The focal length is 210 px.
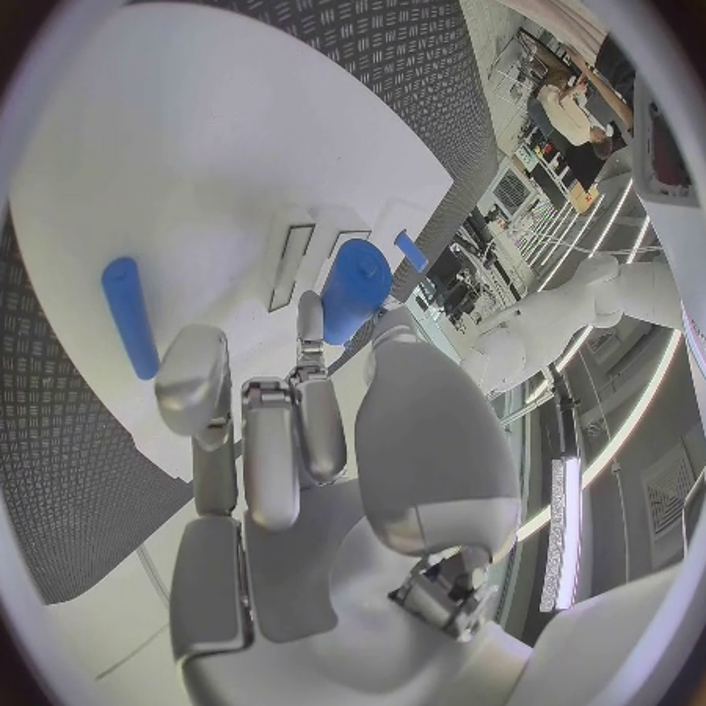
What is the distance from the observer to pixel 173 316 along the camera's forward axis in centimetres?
8.4

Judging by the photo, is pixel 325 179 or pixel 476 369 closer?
pixel 325 179

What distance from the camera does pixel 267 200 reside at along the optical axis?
0.287 ft

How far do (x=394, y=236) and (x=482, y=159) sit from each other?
0.251 meters

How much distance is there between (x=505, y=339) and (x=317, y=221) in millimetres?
314

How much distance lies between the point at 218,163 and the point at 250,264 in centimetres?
5.3

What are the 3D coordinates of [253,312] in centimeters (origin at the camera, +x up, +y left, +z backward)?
(2.3, 7.2, -14.0)

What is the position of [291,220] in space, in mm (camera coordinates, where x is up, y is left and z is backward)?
(55, 32, -98)

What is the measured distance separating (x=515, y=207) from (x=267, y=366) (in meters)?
2.861

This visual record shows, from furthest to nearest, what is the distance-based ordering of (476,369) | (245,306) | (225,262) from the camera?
(476,369)
(245,306)
(225,262)

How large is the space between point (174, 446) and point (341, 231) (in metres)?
0.210

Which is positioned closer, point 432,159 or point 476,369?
point 432,159

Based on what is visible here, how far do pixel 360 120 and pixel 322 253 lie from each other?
0.229ft

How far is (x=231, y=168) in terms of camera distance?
6.3 cm

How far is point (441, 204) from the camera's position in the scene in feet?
0.947

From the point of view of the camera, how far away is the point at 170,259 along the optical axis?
0.066 meters

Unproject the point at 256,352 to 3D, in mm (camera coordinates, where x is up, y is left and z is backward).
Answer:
(1, 88, -179)

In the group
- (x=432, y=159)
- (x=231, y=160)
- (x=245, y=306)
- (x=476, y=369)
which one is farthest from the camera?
(x=476, y=369)

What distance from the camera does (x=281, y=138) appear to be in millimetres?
69

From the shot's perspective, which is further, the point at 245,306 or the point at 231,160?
the point at 245,306

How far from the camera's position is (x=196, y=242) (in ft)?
0.236

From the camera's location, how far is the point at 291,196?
0.097 meters

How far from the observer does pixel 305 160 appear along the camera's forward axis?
86 mm
